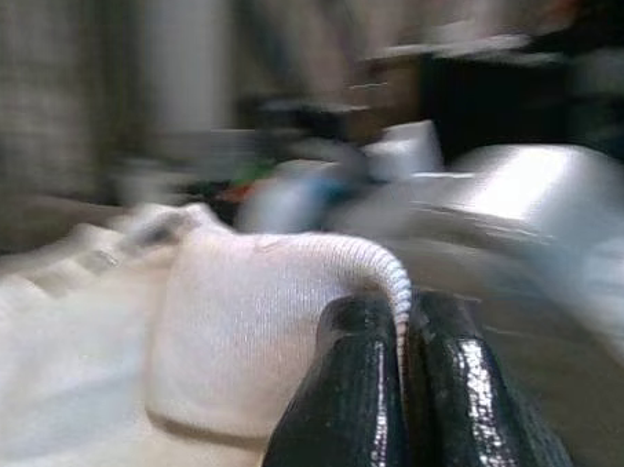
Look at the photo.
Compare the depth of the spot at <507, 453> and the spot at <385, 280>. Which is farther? The spot at <385, 280> is deeper.
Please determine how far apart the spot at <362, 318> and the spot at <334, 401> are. 1.9 cm or so.
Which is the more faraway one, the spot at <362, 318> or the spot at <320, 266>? The spot at <320, 266>, I'd say.
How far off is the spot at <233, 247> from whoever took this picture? 12.0 cm from the camera.
